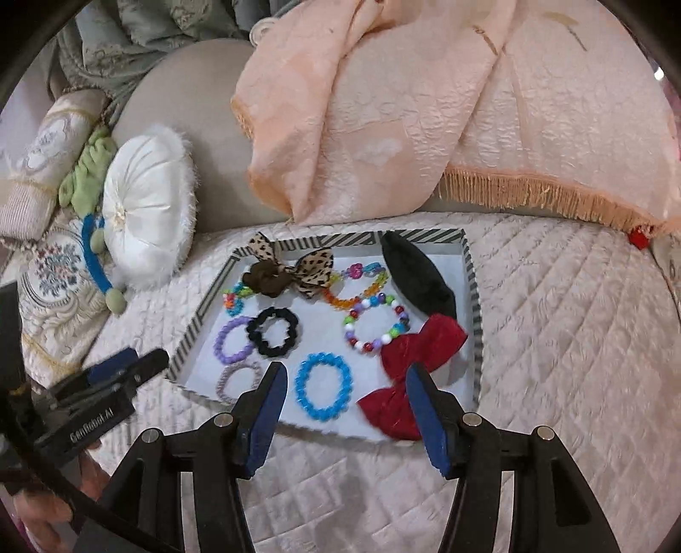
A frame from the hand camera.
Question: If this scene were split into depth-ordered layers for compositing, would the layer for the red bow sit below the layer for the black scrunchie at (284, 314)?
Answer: no

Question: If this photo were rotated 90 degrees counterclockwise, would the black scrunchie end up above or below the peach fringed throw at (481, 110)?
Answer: below

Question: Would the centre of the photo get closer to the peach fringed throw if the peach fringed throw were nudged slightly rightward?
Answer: no

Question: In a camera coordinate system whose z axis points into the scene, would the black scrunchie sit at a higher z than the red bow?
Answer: yes

